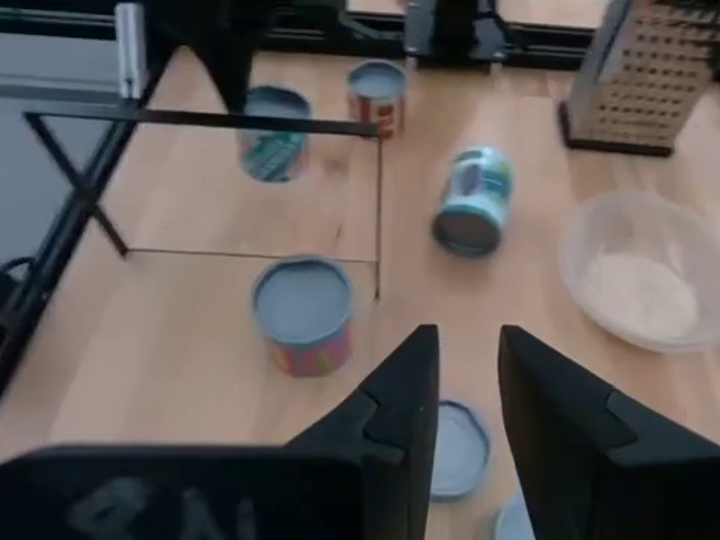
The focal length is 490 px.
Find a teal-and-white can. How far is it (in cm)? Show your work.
Pixel: (473, 214)
Edges: (460, 254), (492, 148)
Apparent size = sqrt((492 - 460)^2 + (254 - 148)^2) = 111 px
Real size ≈ 10.2 cm
Distance from the camera = focal length * real size / apparent size = 490 * 10.2 / 111 = 45.0 cm
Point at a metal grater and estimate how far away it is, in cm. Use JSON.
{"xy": [664, 35], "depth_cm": 45.2}
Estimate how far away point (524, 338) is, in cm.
9.4
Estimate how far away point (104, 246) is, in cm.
44.0
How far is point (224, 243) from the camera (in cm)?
44.7
